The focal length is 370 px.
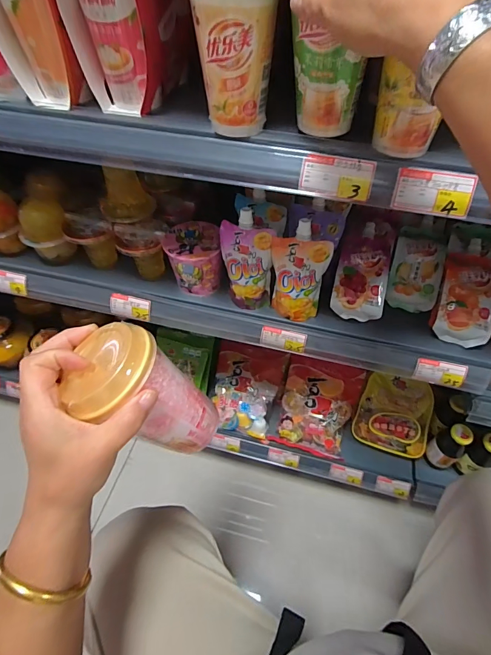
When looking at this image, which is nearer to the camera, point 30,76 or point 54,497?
point 54,497

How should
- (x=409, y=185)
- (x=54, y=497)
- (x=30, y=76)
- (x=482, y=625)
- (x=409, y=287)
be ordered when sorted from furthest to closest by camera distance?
(x=409, y=287), (x=482, y=625), (x=30, y=76), (x=409, y=185), (x=54, y=497)

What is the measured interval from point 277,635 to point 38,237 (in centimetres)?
68.8

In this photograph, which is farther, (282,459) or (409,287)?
(282,459)

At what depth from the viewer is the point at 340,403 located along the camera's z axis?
0.856 meters

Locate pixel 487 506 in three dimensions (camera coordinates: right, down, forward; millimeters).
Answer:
(328, 240, 490)

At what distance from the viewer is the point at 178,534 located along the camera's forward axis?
0.511m

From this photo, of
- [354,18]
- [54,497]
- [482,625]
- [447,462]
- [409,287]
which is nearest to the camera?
[354,18]

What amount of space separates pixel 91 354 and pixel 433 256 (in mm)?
531

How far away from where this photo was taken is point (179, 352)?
36.65 inches

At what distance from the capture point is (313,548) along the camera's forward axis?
0.908 meters

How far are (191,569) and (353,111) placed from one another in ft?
1.779

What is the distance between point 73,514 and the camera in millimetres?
282

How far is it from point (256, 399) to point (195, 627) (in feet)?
1.577

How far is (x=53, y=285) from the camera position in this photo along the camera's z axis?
0.698 m

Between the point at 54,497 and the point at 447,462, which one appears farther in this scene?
the point at 447,462

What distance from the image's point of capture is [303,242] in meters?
0.485

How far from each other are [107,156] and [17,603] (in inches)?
16.09

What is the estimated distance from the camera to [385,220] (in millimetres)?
608

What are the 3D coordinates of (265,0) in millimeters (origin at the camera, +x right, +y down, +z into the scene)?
(17, -274, 288)

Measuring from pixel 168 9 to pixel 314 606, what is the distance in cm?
111.0

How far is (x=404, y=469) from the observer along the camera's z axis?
2.757 ft

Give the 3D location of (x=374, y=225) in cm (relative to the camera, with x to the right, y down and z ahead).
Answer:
(22.0, -17.5, 59.4)
